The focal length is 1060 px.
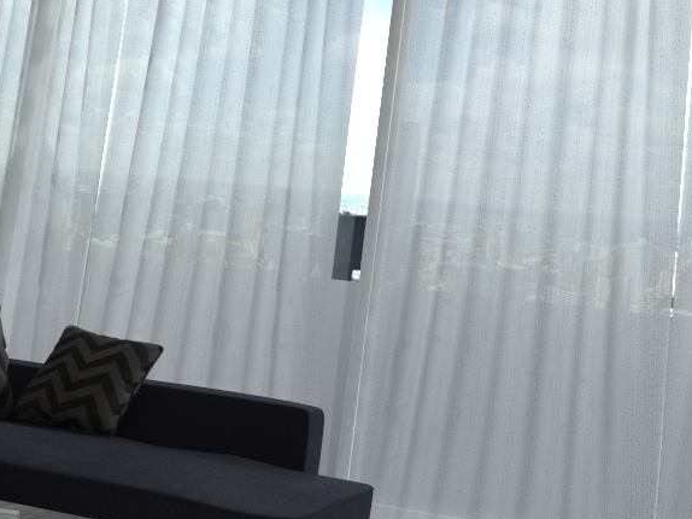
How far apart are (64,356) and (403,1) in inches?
77.8

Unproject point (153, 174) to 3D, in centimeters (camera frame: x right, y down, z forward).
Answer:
(-83, -37, 458)

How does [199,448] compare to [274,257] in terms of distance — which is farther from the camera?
[274,257]

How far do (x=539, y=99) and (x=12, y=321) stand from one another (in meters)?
2.44

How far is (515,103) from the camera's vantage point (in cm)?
411

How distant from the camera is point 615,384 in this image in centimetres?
385

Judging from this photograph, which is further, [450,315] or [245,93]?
[245,93]

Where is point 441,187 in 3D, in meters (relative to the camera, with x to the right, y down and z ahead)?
(0.37, -0.28, 4.16)

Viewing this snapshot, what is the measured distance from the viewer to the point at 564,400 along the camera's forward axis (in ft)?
12.9

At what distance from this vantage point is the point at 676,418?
3.82 meters

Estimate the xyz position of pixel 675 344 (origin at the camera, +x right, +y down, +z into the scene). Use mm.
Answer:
(1168, 299, 3827)

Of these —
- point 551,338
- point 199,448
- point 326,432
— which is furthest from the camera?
point 326,432

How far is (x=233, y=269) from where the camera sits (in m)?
4.37

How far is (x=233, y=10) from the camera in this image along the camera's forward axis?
450 centimetres

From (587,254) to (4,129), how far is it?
266 cm

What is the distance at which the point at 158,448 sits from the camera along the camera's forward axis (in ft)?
11.2

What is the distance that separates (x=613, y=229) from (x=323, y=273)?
1.14 meters

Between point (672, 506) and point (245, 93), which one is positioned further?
point (245, 93)

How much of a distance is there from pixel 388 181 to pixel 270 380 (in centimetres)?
92

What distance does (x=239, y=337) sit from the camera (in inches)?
173

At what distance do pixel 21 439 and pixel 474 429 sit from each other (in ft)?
5.52

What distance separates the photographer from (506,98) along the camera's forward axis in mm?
4075

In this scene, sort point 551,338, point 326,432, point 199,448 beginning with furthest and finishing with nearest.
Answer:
point 326,432, point 551,338, point 199,448
